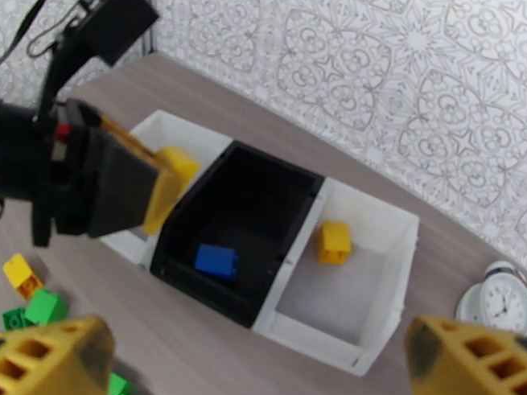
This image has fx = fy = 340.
- Should someone push the green lego @ [46, 308] leftward, as the camera sees it, to bring it within the gripper's reach?
= no
- Which side of the frame, right or left, would you cut away to lose the yellow lego @ [334, 242] while keeping the green lego @ [46, 308]?
= right
- Relative to the yellow lego @ [334, 242], is a leftward gripper move in the camera view a move toward or away from it?
= away from
